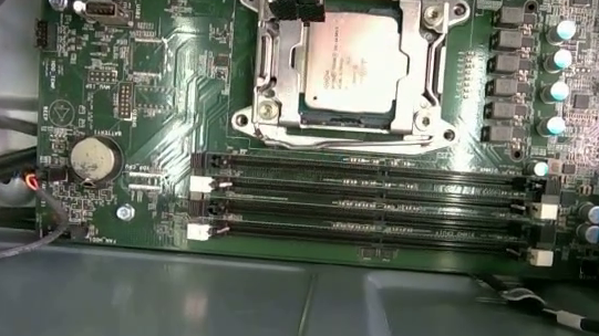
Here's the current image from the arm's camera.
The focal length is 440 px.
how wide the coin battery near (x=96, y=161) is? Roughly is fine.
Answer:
1 inch.
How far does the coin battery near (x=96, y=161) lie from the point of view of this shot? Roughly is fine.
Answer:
8 inches.
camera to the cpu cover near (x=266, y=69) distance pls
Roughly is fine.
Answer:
8 inches.
